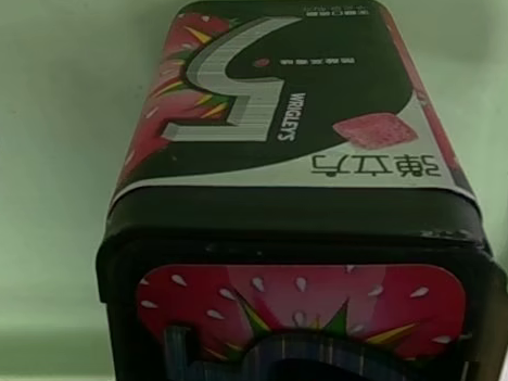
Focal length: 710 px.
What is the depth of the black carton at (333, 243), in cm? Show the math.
Physical span: about 3.9 cm
Opposite edges: (101, 243), (489, 243)
Span in the image = 489 - 101 = 388 px
Depth = focal length * physical span / span in the image = 710 * 3.9 / 388 = 7.1 cm
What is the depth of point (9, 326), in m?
0.188
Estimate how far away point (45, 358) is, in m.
0.185
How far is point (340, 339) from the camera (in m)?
0.075
